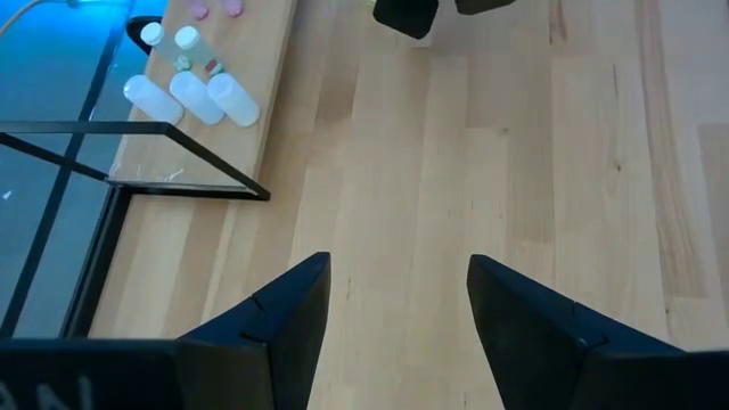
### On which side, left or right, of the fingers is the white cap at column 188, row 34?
left

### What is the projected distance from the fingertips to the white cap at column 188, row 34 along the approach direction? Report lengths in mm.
about 361 mm

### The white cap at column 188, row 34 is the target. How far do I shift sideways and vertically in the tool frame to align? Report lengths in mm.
left by 216 mm; up by 99 mm

